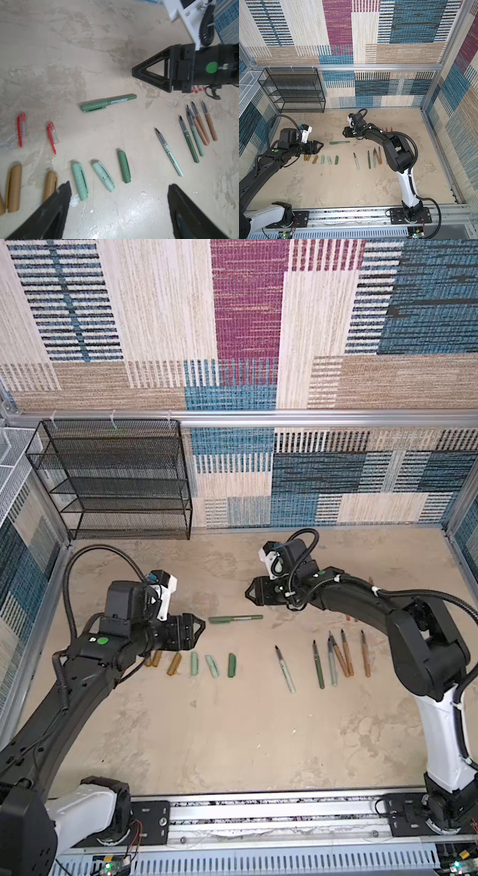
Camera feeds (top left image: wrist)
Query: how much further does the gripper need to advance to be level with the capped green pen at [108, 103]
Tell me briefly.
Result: Around 20.6 centimeters forward.
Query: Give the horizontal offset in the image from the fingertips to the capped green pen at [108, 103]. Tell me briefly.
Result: 2.0 centimeters to the left.
